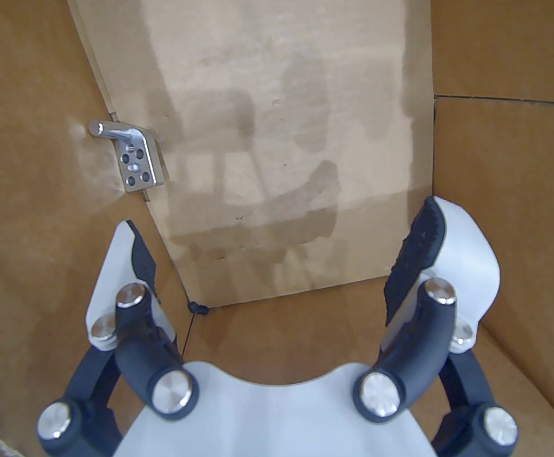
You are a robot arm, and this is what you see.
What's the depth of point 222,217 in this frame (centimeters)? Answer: 21.3 centimeters from the camera.
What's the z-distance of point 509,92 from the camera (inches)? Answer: Depth: 4.6 inches.
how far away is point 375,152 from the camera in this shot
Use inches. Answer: Estimated at 7.6 inches.
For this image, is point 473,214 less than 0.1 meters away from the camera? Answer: no
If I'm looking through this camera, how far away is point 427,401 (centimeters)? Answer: Point 427,401 sits about 15.0 centimeters away.
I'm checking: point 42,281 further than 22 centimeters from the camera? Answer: no
